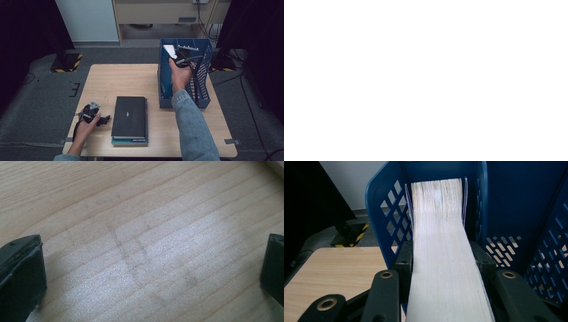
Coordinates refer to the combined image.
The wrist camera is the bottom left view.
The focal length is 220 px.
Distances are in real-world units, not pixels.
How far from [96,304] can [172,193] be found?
0.066 m

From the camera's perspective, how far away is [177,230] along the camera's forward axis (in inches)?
4.26

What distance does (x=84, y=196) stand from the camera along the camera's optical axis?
113mm

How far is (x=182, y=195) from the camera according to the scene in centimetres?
11.5

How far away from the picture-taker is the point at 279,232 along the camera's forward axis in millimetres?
110

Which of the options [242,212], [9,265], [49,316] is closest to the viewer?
[9,265]

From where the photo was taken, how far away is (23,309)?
71 millimetres

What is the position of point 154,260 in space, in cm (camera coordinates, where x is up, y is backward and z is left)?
(-0.9, -10.3, -0.5)

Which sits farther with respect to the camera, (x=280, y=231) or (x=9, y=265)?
(x=280, y=231)

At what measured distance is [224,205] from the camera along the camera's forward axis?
0.375 feet

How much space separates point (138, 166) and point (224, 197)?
4.8 centimetres

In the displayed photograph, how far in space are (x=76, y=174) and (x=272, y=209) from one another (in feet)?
0.339

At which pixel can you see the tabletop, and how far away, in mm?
[117,183], 116 mm

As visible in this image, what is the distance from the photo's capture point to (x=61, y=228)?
0.106 metres

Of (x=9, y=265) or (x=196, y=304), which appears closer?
(x=9, y=265)

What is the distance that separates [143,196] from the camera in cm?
11.4

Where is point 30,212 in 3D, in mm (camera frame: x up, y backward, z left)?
(14, -108, 56)

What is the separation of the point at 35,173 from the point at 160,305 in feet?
0.310
